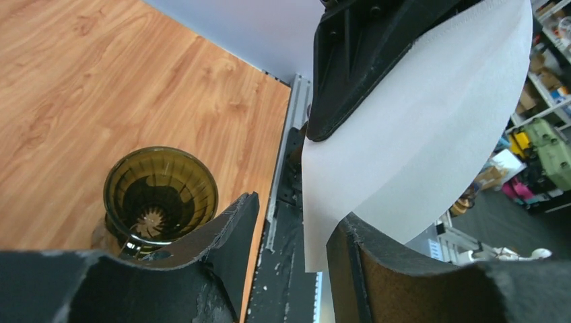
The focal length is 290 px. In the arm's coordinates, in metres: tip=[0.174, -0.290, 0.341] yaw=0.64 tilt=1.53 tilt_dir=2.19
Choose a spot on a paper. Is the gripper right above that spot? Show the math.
Paper: at (399, 161)
Where the gripper would land: (162, 304)
Offset right in the picture ≈ 0.027 m
Offset up in the picture ≈ 0.002 m
Picture right, in the arm's axes = (cos(yaw), sin(yaw)) = (cos(0.64), sin(0.64)) = (0.802, 0.597)
Picture up, in the arm's axes = (-sin(yaw), cos(yaw)) = (-0.597, 0.802)
Move = offset right × picture right + offset up × picture up = 0.027 × (0.802, 0.597) + 0.002 × (-0.597, 0.802) = (0.020, 0.018) m
New position = tip + move = (0.174, -0.290) + (0.020, 0.018) = (0.194, -0.272) m
Length of the move = √(0.020² + 0.018²) = 0.027 m
Lined up (within 0.02 m)? 0.027 ≥ 0.02, so no
